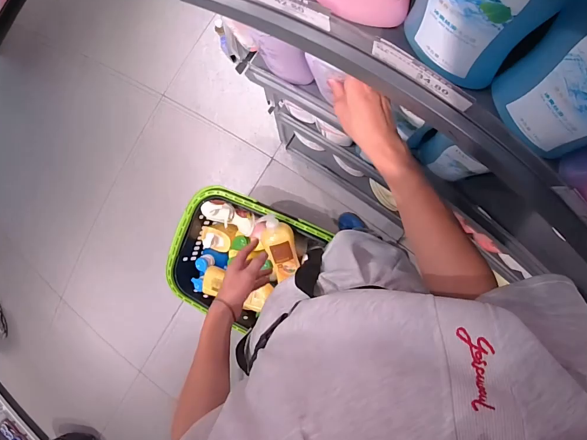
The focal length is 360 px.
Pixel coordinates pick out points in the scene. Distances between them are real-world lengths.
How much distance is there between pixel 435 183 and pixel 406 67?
0.349 m

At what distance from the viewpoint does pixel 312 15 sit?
0.994ft

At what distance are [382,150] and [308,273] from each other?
18.9 centimetres

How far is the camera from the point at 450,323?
0.789ft

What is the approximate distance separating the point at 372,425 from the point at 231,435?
0.130 metres

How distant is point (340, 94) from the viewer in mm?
425

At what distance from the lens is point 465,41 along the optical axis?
0.733ft

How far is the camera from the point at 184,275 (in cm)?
109.4

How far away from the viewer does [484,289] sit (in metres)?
0.360

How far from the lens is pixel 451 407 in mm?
181

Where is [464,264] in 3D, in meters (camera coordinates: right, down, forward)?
(0.190, 0.046, 0.365)

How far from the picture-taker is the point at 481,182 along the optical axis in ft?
1.939

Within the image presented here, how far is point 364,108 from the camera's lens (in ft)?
1.300

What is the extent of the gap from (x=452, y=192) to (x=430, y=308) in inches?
15.83

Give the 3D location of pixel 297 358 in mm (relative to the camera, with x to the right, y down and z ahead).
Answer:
(7, 130, 324)

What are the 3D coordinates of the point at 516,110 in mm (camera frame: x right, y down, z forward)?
(200, -96, 264)
